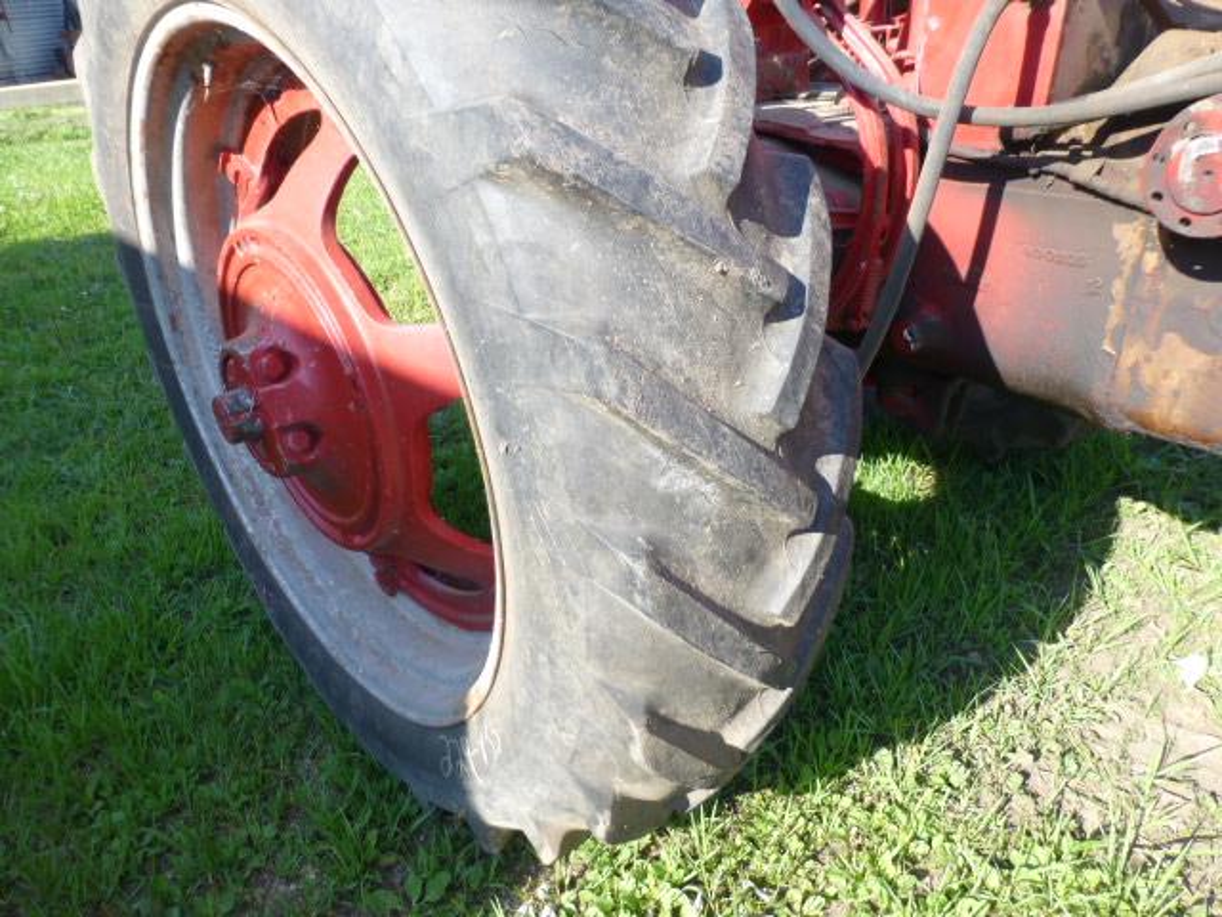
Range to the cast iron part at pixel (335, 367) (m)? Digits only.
2.15
